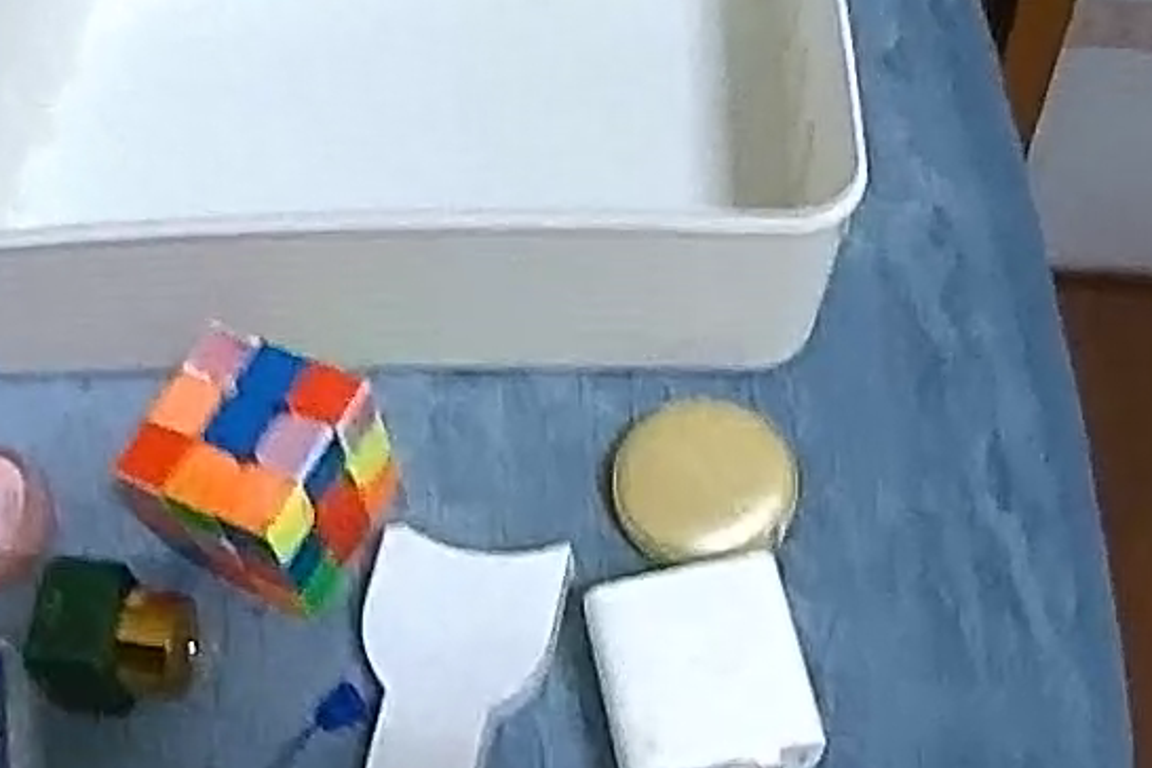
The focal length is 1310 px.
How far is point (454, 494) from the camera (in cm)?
38.5
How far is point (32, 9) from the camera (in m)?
0.44
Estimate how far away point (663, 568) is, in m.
0.37
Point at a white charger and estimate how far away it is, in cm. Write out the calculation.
Location: (709, 707)
Edges: (608, 725), (810, 680)
Size in pixels = √((810 − 608)² + (725 − 680)²) = 207 px
Real size ≈ 5.2 cm
Depth = focal length × real size ÷ size in pixels = 1310 × 5.2 ÷ 207 = 32.9 cm
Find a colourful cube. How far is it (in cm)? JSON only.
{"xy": [264, 469], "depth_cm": 33.2}
